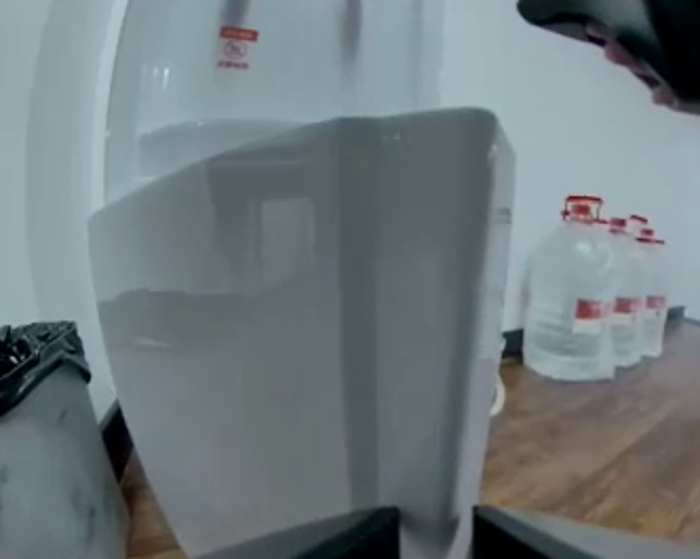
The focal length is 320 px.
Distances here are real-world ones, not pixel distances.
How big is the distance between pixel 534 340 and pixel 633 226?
644mm

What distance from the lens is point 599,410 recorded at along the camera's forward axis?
54.1cm

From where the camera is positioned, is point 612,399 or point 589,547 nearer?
point 589,547

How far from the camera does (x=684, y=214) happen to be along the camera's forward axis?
128.5 centimetres

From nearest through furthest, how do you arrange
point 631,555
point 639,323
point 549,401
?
point 631,555 < point 549,401 < point 639,323

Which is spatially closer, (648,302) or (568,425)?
(568,425)

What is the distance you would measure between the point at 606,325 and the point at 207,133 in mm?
970

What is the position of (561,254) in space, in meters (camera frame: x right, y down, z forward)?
(0.592, -0.098, 0.784)

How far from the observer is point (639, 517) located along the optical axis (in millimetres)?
241

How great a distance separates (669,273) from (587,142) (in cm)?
61.8

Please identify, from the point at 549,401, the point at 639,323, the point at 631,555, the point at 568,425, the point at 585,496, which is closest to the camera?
the point at 631,555

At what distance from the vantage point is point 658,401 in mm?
527

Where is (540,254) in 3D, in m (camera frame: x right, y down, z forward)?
(0.564, -0.098, 0.853)

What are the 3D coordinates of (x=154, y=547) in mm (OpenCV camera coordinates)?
(-284, 332, 306)

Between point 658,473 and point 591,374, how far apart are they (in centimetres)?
42.8

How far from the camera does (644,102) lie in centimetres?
108.1

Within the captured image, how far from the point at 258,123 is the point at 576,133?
1180 mm

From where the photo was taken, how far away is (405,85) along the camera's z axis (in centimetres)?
31.5

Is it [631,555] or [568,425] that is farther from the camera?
[568,425]

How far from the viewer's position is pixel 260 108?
28.4 centimetres

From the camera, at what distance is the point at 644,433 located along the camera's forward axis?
423mm

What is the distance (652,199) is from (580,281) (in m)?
1.022

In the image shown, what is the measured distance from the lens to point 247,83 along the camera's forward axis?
277 millimetres
